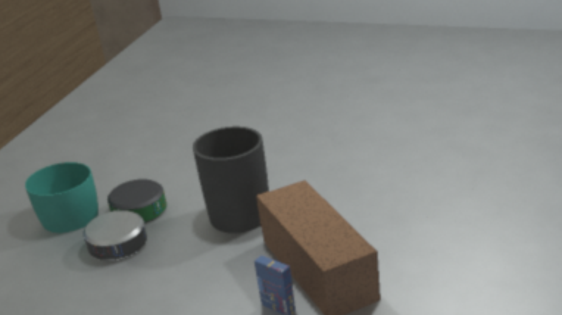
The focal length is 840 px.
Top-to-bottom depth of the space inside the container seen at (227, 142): 4.8 in
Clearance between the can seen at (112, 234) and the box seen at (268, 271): 9.0 in
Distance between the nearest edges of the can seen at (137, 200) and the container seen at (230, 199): 2.8 in
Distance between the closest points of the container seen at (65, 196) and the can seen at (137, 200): 0.7 in
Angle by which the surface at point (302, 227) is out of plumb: 90 degrees
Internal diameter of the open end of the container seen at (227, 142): 3.6 in
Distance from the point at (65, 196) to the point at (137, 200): 4.0 in
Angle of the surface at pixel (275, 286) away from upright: 0 degrees
